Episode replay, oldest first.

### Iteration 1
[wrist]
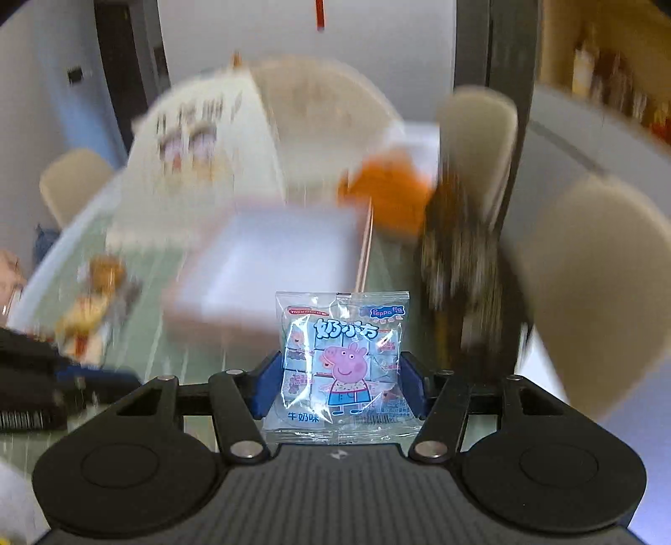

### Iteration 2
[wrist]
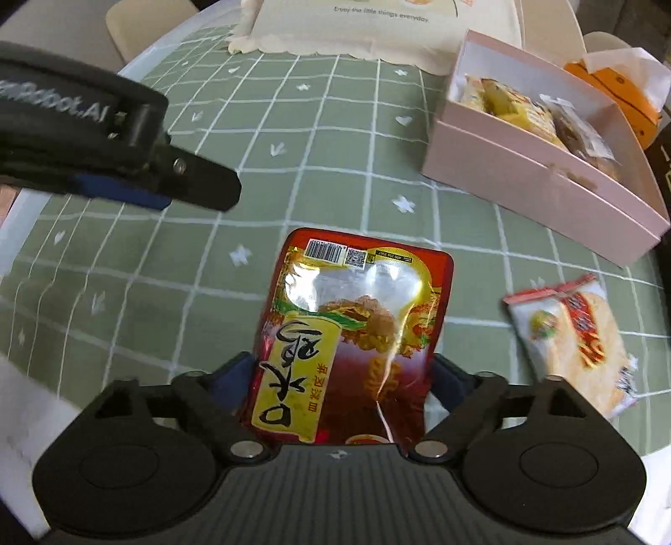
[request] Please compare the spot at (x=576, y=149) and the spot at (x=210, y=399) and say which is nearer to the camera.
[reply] The nearer one is the spot at (x=210, y=399).
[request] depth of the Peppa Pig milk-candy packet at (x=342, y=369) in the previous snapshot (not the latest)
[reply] That's 0.128 m.
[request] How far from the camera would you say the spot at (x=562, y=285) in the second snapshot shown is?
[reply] Roughly 0.172 m from the viewpoint.
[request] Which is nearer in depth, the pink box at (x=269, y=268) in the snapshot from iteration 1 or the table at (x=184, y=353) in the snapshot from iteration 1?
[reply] The table is closer.
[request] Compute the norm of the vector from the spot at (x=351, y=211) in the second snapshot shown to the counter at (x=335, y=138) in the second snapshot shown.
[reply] They're about 0.075 m apart.
